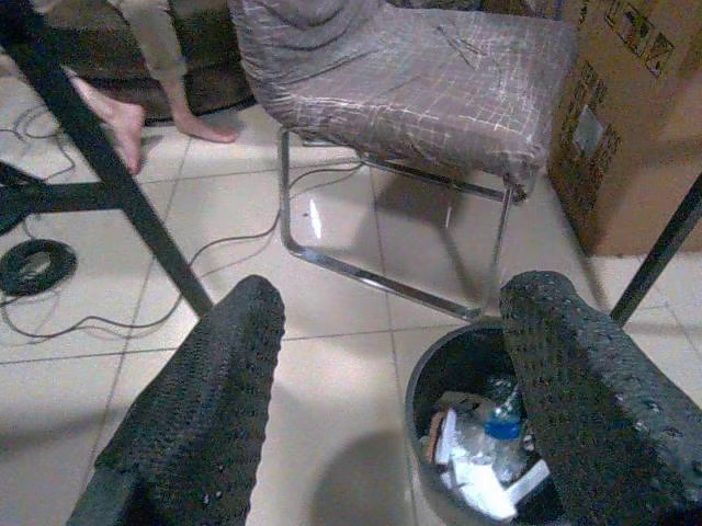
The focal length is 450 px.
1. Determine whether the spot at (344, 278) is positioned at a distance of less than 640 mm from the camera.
no
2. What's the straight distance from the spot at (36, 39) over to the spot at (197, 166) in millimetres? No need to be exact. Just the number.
900
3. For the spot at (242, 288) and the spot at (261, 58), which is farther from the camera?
spot at (261, 58)
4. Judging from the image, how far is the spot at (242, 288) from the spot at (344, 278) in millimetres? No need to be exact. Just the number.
859
